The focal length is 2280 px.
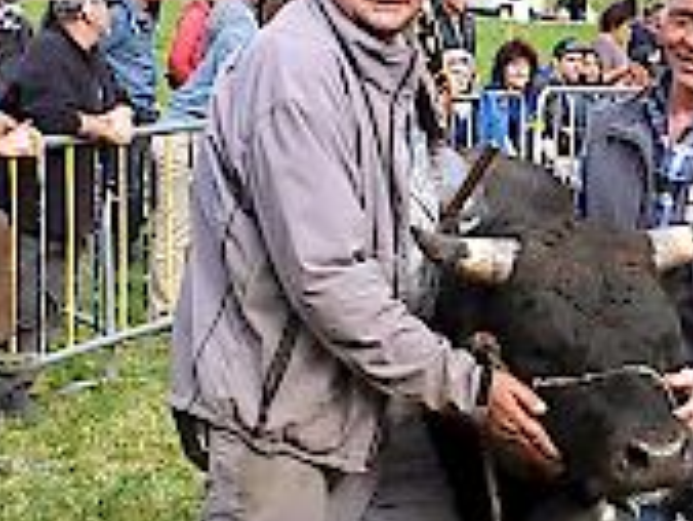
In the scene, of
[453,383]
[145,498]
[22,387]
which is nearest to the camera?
[453,383]

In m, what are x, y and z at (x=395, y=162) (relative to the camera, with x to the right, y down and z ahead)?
(0.09, -0.18, 4.31)

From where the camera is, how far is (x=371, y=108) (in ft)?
13.9

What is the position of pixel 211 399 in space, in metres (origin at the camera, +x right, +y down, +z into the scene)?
(-0.25, 0.26, 4.28)

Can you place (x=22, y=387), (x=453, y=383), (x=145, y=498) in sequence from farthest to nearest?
(x=22, y=387) → (x=145, y=498) → (x=453, y=383)

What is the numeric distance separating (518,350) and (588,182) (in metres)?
0.48

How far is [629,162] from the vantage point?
4.52 metres

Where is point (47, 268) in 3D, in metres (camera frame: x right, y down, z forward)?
(-1.21, 0.04, 9.56)

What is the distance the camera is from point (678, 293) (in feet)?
14.5

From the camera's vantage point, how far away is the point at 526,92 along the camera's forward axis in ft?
47.2

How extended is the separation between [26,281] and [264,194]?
5.19 metres

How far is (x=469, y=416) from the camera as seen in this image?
13.6 feet

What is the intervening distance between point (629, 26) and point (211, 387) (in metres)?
13.2

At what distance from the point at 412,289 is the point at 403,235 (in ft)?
0.41

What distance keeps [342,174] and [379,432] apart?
56cm

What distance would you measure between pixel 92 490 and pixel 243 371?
3.72 meters

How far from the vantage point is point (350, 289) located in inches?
160

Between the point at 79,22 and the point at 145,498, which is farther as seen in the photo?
the point at 79,22

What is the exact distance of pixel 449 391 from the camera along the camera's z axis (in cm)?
412

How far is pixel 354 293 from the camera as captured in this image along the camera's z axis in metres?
4.07

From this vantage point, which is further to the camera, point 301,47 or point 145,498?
point 145,498

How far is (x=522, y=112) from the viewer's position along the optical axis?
46.7ft
